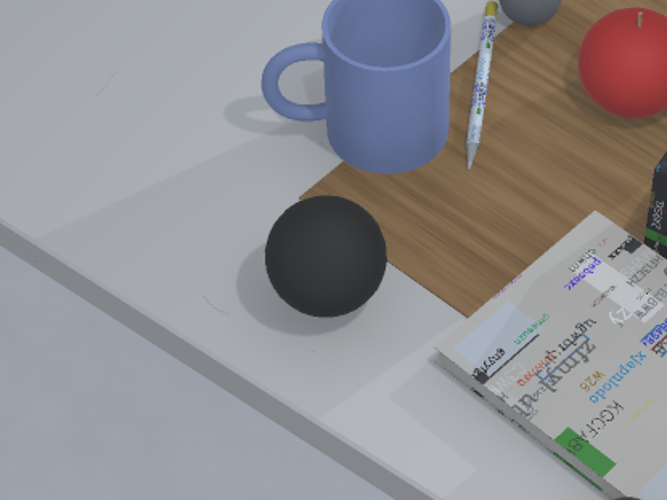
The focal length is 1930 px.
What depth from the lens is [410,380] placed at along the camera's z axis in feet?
3.415

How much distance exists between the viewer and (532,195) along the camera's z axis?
111.8cm

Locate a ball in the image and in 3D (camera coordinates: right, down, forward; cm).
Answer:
(325, 256), at (-0.4, 0.3, 102.0)

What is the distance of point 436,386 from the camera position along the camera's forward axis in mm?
1038

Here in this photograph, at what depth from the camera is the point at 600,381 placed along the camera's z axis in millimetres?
1018

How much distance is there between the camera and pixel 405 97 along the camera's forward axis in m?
1.083

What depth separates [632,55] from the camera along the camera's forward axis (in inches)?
43.61
